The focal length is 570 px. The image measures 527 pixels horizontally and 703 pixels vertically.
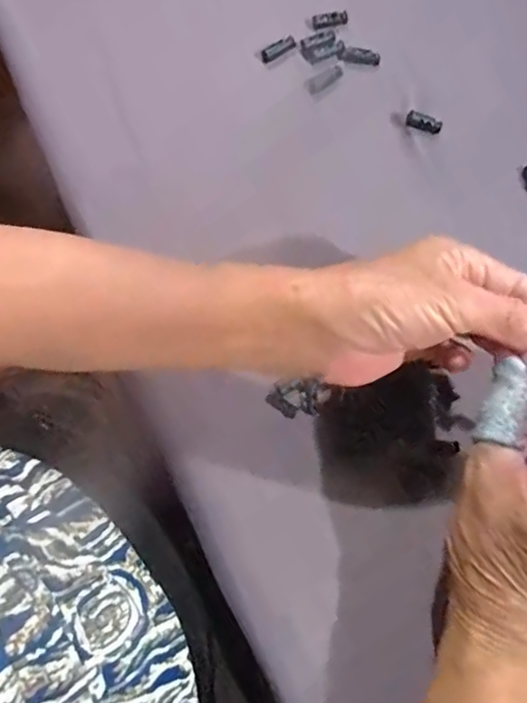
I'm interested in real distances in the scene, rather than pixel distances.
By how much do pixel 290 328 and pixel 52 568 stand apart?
0.18 meters

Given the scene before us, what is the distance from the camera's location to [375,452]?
0.34m

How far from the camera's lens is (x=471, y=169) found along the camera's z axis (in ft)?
1.60

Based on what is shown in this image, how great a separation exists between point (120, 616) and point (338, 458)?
14.6 cm

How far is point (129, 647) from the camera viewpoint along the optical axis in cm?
29.7

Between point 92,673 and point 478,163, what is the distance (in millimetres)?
462

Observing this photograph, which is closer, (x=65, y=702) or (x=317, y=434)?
(x=65, y=702)

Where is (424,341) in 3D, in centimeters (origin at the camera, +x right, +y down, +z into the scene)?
(7.3, -0.5, 26.1)

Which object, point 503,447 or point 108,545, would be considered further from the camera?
point 108,545

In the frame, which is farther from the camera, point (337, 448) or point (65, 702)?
point (337, 448)

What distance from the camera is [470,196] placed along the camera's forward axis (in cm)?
49.3

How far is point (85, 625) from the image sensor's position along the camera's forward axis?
293mm

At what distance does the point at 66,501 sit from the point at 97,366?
85mm

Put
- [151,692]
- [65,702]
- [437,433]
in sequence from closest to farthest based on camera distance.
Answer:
[65,702], [151,692], [437,433]

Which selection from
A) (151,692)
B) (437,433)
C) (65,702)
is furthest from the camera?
(437,433)

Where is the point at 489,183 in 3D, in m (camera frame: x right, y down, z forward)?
(0.192, -0.143, 0.485)

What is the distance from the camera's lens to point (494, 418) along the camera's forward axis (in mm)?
258

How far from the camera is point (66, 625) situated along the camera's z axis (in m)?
0.28

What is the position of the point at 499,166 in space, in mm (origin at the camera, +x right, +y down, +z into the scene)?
(198, -156, 478)

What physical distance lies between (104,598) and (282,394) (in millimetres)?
146

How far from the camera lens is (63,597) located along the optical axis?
292 millimetres

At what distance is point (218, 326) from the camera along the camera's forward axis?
0.873ft

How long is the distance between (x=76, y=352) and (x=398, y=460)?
0.19m
